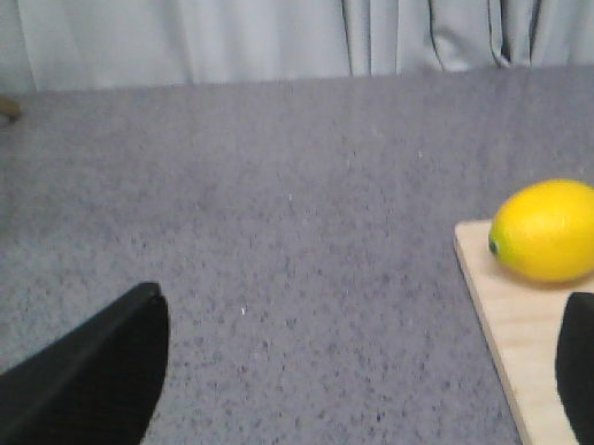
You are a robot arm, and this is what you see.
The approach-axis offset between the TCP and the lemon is 21.5 centimetres.
